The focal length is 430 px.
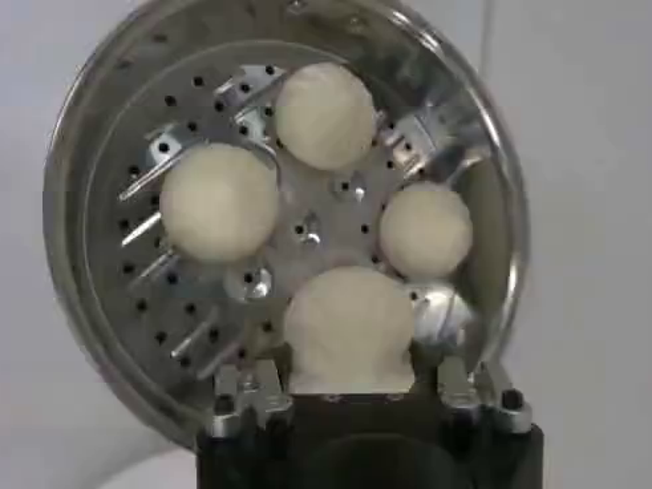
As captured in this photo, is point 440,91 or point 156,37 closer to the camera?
point 156,37

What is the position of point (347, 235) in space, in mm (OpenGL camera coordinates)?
(16, 6, -328)

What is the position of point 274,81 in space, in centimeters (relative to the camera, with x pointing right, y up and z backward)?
(-3.8, 12.1, -32.4)

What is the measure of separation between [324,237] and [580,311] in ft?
1.51

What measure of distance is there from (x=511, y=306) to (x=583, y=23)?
585mm

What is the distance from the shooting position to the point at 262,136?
1.036 feet

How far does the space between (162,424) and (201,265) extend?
0.11 metres

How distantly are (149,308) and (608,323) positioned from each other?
24.44 inches

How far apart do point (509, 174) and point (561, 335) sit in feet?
1.25

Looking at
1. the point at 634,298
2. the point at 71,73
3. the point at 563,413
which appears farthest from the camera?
the point at 634,298

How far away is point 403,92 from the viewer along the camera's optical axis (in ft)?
1.15

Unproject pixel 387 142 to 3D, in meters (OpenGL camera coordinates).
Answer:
(0.049, 0.081, -0.349)

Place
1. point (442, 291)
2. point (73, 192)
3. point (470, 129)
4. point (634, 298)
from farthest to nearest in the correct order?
point (634, 298) → point (442, 291) → point (470, 129) → point (73, 192)

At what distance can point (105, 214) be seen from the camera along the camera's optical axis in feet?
0.89

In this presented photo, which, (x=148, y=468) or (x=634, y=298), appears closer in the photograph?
(x=148, y=468)

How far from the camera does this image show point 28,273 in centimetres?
38.0

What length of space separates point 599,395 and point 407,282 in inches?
17.27

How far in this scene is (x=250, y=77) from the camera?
1.043ft

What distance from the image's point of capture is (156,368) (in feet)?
0.89

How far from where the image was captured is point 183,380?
27.6 centimetres

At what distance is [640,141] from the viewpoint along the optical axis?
2.199 ft

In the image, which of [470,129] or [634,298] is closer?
[470,129]

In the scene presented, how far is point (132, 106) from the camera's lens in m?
0.28
